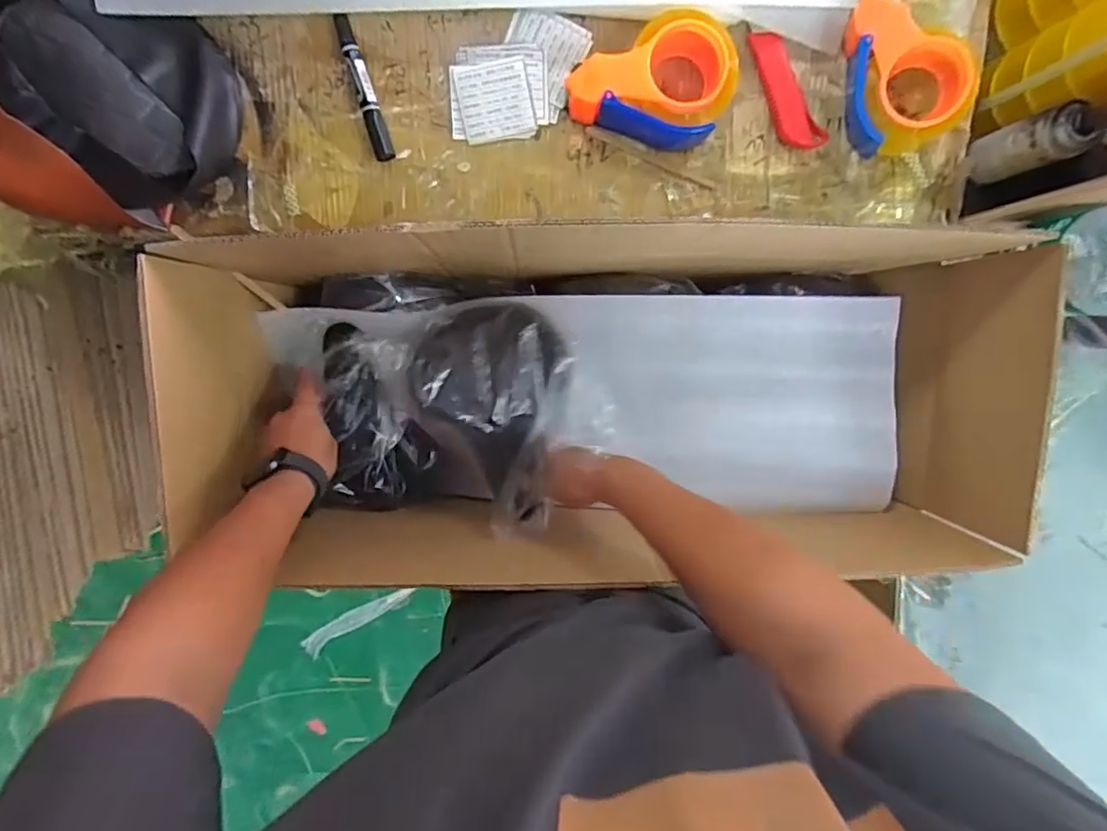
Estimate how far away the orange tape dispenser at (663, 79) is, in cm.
57.1
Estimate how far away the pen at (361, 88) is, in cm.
58.5
